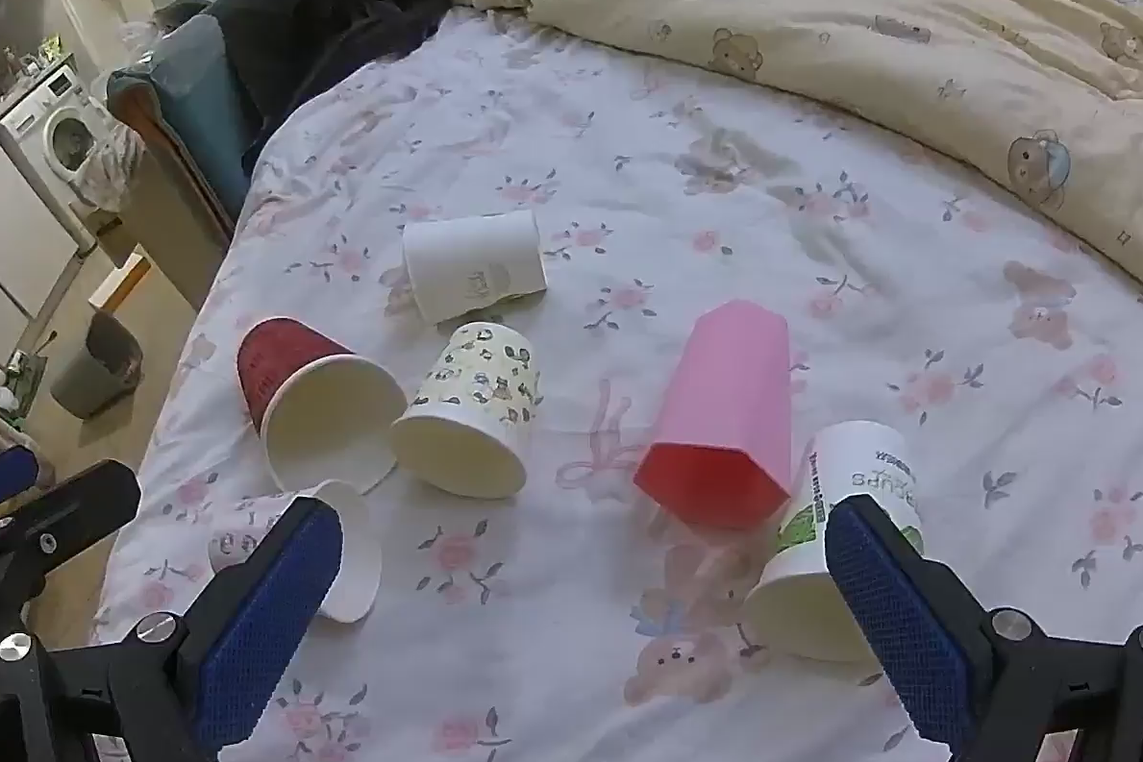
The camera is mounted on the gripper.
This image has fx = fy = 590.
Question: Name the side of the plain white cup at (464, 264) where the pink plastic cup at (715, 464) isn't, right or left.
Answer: left

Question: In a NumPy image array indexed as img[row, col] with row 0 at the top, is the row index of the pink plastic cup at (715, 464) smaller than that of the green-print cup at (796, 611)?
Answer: yes

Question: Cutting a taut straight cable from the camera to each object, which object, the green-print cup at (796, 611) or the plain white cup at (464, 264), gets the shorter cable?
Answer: the green-print cup

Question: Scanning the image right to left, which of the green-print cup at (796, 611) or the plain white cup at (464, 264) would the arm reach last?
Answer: the plain white cup

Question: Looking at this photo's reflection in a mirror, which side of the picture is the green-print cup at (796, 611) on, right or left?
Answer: left

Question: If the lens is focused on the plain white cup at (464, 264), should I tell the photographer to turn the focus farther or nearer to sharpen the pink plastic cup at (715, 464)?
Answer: nearer

